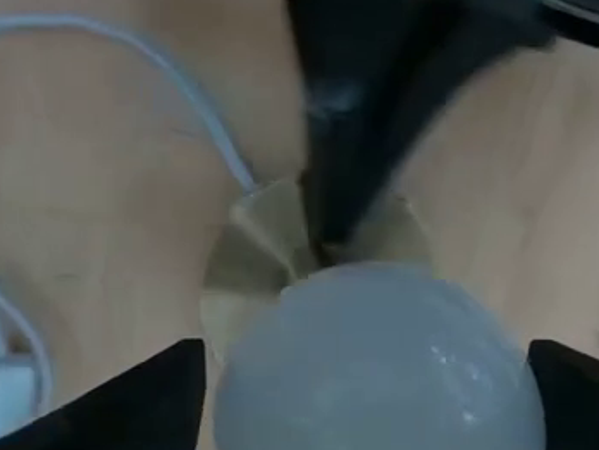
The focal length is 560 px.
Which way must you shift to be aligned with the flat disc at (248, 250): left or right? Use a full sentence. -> The flat disc at (248, 250) is positioned to the gripper's left.
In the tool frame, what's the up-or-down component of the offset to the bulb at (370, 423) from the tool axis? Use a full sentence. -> The end-effector-frame vertical offset from the gripper line to the bulb at (370, 423) comes out to 0.4cm down.
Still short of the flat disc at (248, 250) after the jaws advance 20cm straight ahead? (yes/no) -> no
